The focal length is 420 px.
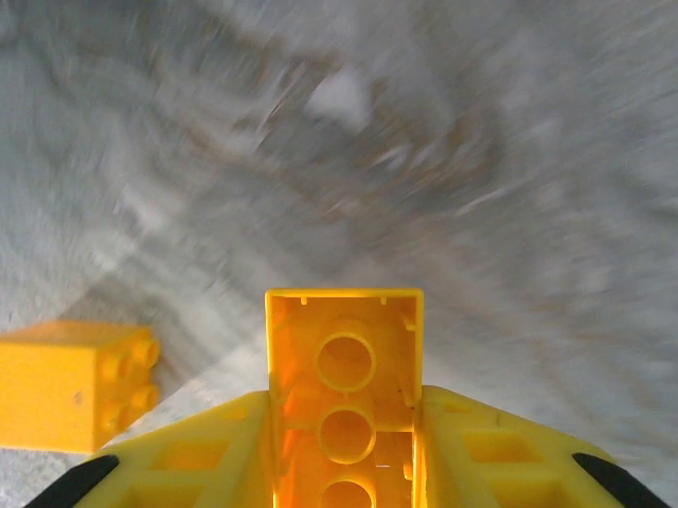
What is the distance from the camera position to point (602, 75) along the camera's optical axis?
135 mm

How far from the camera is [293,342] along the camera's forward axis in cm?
10.0

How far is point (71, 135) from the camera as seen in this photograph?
150 millimetres

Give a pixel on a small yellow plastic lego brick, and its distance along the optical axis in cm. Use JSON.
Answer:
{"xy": [344, 339], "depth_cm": 9.7}

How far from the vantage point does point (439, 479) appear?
0.064 meters

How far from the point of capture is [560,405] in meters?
0.139

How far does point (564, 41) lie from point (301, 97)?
0.089 meters

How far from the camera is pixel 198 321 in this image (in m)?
0.148

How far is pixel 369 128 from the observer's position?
14.2 centimetres

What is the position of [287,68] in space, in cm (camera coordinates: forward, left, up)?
(14.3, 1.8, 6.5)

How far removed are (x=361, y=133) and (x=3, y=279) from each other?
0.471ft

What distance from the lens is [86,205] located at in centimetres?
15.0

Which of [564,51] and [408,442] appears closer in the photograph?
[408,442]

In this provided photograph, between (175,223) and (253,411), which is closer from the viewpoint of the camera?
(253,411)

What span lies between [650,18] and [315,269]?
0.137 m

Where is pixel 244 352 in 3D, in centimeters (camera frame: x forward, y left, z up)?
(14.8, 3.4, -3.5)

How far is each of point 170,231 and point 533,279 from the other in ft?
0.419

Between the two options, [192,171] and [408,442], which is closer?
[408,442]
